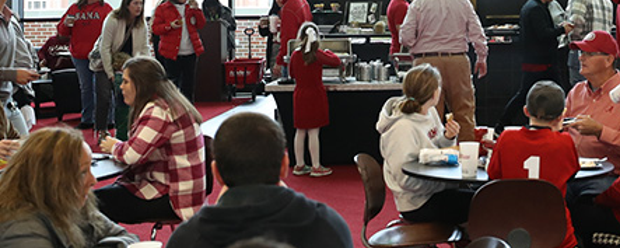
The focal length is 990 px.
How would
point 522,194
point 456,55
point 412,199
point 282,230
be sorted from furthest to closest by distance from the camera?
1. point 456,55
2. point 412,199
3. point 522,194
4. point 282,230

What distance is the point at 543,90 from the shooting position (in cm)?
408

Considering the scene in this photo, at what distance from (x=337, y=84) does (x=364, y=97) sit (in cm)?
30

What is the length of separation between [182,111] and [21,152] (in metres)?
1.63

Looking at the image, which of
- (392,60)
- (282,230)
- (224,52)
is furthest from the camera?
(224,52)

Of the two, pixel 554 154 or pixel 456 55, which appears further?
pixel 456 55

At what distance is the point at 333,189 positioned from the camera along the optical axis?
740cm

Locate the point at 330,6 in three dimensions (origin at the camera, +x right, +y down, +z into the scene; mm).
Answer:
(261, -1461, 12348)

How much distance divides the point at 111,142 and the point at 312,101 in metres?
3.34

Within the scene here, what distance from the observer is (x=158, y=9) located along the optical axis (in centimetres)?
982

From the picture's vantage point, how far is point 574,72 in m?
9.53

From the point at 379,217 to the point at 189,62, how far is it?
4.03m

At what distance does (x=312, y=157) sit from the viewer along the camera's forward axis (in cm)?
802

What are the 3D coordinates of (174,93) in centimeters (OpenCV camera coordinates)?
(-58, -14, 446)

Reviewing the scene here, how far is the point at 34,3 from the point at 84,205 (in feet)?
45.1

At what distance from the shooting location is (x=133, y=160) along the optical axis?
443 cm

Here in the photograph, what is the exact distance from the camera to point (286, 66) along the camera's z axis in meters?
8.36

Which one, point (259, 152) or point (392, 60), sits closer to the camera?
point (259, 152)

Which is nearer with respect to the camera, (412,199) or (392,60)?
(412,199)

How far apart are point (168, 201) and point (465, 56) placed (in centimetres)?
366

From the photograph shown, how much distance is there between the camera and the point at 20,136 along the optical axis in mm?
5081

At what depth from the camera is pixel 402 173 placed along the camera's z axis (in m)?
4.63

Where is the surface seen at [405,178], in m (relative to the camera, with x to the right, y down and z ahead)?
(0.44, 0.25, 4.59)
